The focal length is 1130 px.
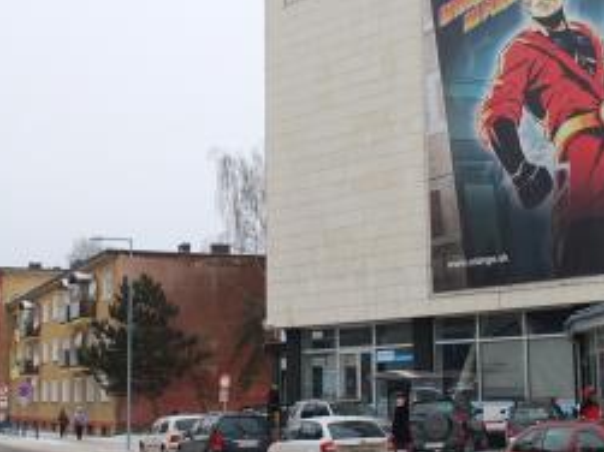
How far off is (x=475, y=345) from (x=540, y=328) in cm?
309

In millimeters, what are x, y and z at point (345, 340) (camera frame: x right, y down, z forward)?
(1819, 4784, 47453)

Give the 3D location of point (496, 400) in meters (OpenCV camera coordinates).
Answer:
(6.29, 5.63, 36.55)

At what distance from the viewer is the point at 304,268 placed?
48.4m

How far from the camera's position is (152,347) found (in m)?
58.0

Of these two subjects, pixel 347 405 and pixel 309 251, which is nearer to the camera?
pixel 347 405

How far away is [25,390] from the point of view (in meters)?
57.4

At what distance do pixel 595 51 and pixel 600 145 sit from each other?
3168 mm

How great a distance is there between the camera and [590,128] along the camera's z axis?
3696 cm

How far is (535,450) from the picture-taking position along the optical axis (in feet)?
54.3

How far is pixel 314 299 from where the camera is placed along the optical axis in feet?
157

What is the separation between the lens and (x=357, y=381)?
46687 mm

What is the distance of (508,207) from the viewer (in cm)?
3994

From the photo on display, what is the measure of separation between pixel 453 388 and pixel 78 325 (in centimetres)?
3654

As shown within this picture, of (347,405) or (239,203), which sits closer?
(347,405)

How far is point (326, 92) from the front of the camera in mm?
48180

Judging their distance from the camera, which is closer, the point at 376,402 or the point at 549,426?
the point at 549,426

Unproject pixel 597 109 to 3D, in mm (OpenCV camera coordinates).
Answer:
(9649, -3802, 36792)

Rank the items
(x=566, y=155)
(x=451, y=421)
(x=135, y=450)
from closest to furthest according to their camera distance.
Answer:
(x=451, y=421) → (x=566, y=155) → (x=135, y=450)

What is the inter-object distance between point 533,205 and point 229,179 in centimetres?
3376

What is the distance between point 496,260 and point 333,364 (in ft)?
34.5

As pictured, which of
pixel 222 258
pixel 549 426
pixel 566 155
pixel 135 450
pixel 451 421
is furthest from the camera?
pixel 222 258

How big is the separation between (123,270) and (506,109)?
105ft
